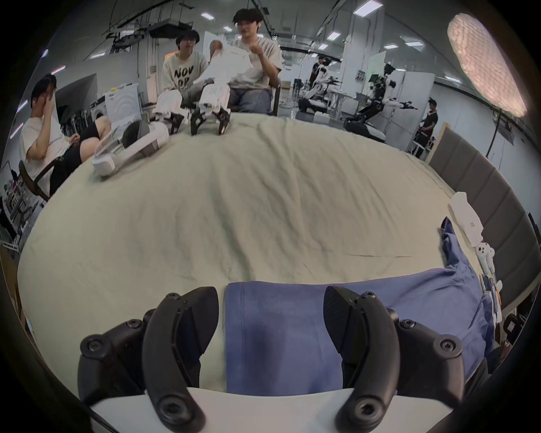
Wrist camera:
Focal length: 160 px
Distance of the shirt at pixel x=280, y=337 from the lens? approximately 12.6 centimeters
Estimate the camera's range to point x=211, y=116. approximately 46.9 centimeters
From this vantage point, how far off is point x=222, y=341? approximately 12.0 centimeters
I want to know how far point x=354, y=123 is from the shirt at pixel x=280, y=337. approximately 270.3 centimeters
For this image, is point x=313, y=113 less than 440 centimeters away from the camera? yes
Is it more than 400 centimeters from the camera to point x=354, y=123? no
